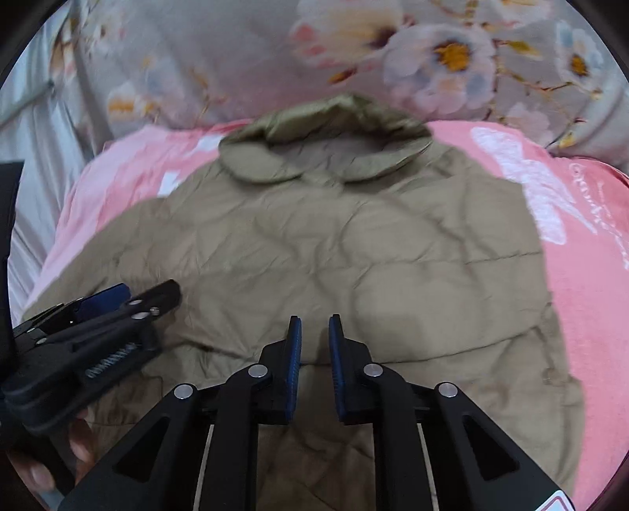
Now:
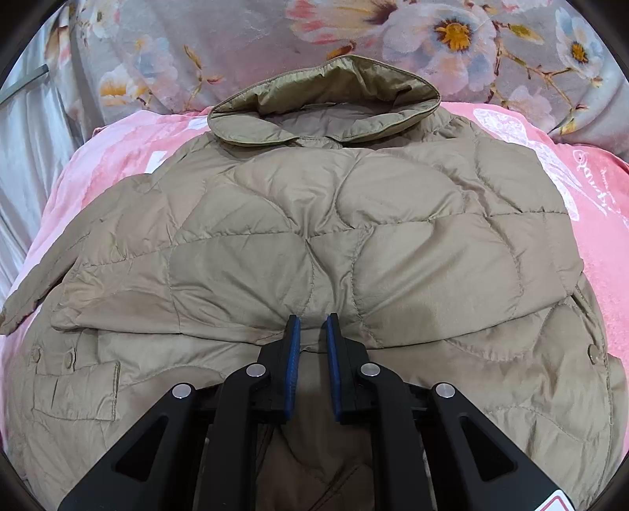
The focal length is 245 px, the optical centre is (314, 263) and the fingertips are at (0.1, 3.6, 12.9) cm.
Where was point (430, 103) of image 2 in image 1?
[423, 141]
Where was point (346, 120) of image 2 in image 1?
[347, 154]
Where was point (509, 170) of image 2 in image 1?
[491, 216]
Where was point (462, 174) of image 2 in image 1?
[447, 223]
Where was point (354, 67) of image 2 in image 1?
[353, 104]
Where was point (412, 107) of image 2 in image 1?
[406, 145]
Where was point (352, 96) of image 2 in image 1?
[352, 128]
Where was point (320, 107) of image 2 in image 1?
[323, 137]
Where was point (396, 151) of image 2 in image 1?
[392, 198]
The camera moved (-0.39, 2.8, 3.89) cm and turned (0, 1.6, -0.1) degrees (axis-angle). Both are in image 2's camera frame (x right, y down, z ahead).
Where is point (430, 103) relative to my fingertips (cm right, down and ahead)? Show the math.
In image 1: (423, 141)
Lens distortion: too large to triangulate
Estimated depth ≈ 17.9 cm
Right of the camera ≈ 11.1 cm
Down from the camera ≈ -15.3 cm
From the fingertips = (right, down, depth) - fingertips = (11.1, -15.3, 17.9) - (0.1, 3.6, 12.9) = (11.0, -18.9, 5.0) cm
Is that point where the fingertips would close? no
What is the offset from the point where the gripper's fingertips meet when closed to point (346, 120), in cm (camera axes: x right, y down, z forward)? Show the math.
In image 1: (347, 154)
Lens distortion: too large to triangulate
Estimated depth ≈ 24.0 cm
Right of the camera ≈ 3.6 cm
Down from the camera ≈ -16.0 cm
From the fingertips = (right, down, depth) - fingertips = (3.6, -16.0, 24.0) - (0.1, 3.6, 12.9) = (3.5, -19.6, 11.1) cm
Is that point where the fingertips would close? no
